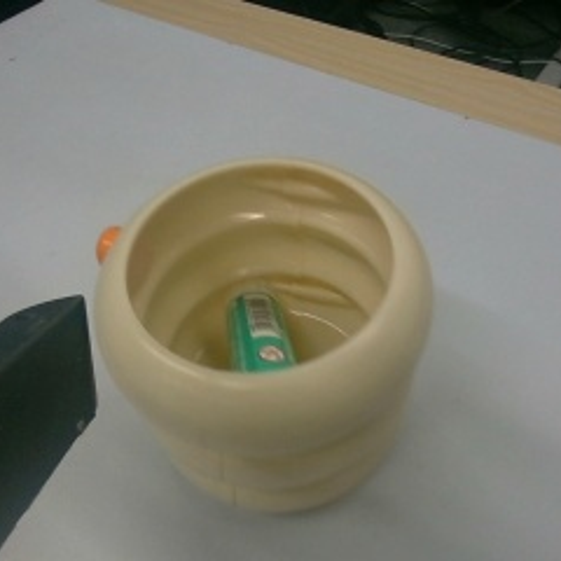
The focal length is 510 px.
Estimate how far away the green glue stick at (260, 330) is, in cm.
18.3
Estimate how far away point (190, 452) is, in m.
0.15
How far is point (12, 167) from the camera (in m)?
0.33
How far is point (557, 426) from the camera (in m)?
0.21
